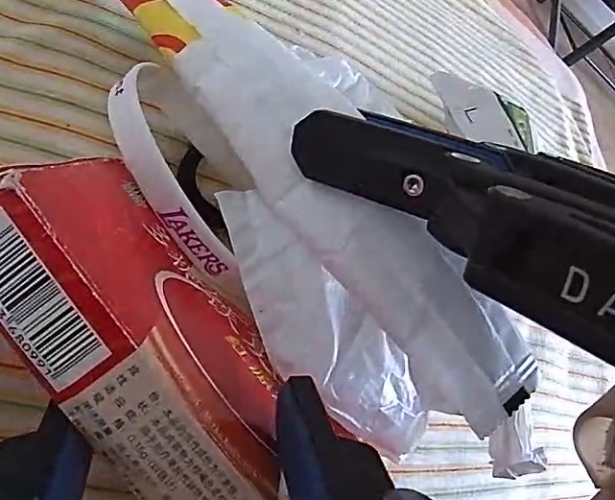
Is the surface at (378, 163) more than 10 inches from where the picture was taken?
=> No
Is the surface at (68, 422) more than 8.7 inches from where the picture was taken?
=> No
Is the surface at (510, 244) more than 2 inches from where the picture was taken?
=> Yes
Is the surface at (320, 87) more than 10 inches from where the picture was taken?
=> No
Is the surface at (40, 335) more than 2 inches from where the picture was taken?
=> Yes
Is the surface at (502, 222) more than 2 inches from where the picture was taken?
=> Yes
